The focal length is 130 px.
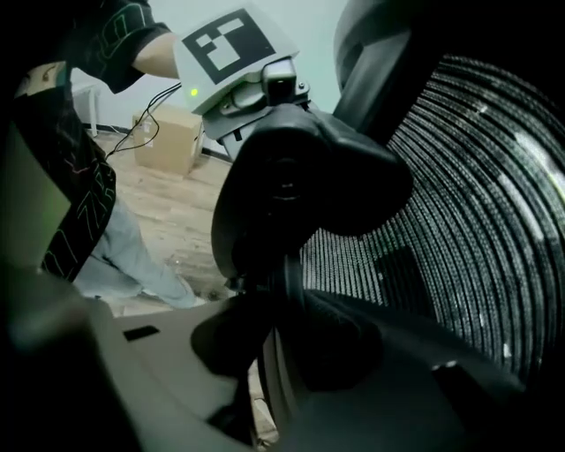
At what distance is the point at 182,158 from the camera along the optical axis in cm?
108.1

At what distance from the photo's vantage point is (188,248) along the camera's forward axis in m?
0.93

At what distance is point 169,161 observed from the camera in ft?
3.44

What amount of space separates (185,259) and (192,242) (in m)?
0.16

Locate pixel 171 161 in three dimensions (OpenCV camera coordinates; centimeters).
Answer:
(-116.1, -66.6, 105.7)

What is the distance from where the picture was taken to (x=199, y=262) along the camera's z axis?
3.053ft

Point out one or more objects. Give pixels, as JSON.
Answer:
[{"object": "mesh", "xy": [477, 194]}]

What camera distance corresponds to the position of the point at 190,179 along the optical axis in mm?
1245

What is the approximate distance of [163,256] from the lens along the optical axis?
78.8 centimetres

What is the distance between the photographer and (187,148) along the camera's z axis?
3.366 ft

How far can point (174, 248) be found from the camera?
0.86m

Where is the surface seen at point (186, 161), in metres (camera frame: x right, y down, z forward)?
(-1.007, -0.658, 1.124)
